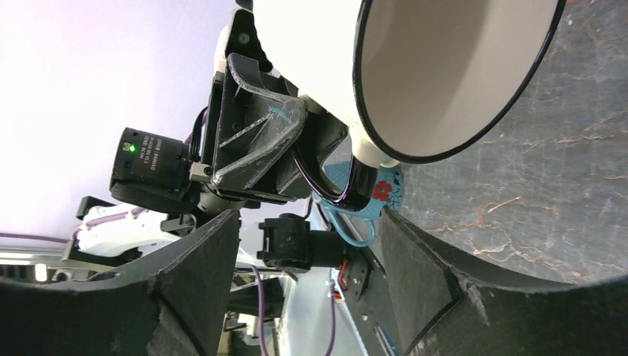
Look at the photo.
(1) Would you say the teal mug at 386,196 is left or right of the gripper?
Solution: right
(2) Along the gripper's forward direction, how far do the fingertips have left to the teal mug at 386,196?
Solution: about 160 mm
